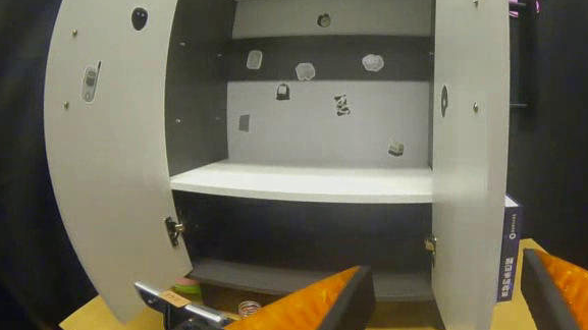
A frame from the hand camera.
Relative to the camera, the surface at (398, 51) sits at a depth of 69.5 centimeters.
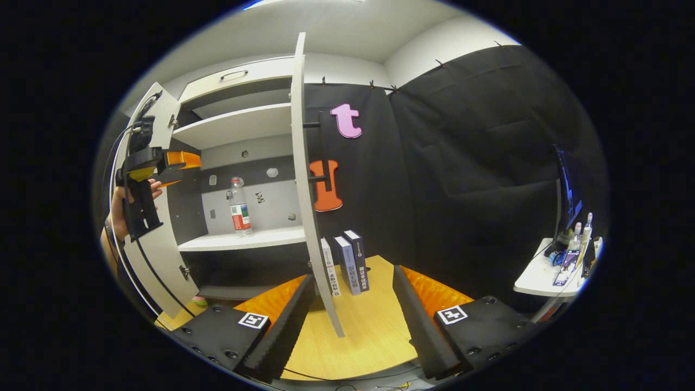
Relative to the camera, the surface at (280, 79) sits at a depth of 47.0 centimeters.
